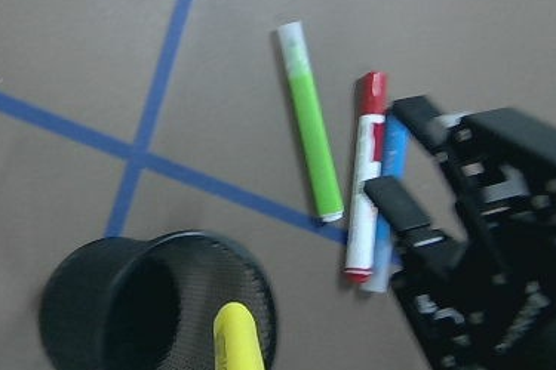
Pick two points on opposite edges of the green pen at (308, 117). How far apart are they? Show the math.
Physical size ≈ 13.4 cm
Edges: (288, 25), (332, 221)
Apparent size = √((332 - 288)² + (221 - 25)²) = 201 px
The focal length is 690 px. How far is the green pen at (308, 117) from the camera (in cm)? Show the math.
Distance from the camera = focal length × physical size / apparent size = 690 × 13.4 / 201 = 46.0 cm
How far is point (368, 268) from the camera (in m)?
0.46
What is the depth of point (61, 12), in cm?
39.2
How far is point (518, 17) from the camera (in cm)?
58.6
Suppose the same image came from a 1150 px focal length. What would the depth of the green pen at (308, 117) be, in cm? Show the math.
Distance from the camera = focal length × physical size / apparent size = 1150 × 13.4 / 201 = 76.7 cm
